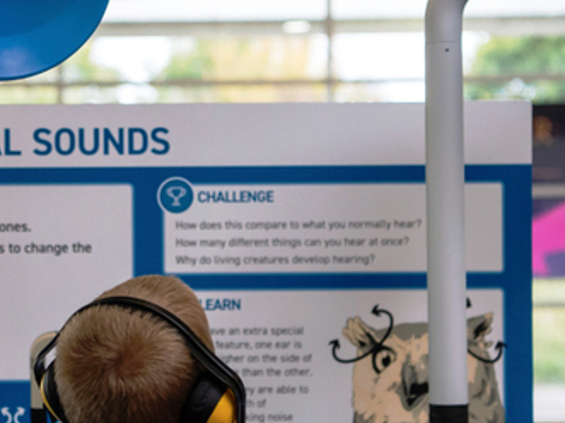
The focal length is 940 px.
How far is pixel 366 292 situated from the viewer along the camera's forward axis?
177 cm

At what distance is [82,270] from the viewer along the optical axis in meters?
1.71

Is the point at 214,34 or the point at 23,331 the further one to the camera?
the point at 214,34

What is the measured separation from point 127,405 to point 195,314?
0.14 m

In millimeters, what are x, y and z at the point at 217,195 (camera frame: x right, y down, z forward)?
(-121, -30, 1751)

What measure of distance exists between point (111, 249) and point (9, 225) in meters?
0.20

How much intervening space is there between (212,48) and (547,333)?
343 cm

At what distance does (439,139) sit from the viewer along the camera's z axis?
143cm

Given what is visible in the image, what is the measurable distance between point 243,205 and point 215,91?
5749 millimetres

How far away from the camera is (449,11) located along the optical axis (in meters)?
1.45

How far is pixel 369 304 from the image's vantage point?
1774 mm

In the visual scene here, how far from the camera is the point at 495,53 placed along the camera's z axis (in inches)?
301

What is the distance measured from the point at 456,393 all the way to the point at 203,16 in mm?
6337

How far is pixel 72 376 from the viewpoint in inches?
41.7

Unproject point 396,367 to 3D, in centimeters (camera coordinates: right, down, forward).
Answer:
(21, 29, 179)

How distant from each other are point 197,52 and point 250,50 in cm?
41

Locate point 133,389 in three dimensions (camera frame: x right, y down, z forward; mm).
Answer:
(-166, 201, 1035)

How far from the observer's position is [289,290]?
176 centimetres

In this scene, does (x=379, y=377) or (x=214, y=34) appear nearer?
(x=379, y=377)

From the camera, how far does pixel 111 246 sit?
1.73 m

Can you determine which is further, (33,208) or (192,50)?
(192,50)
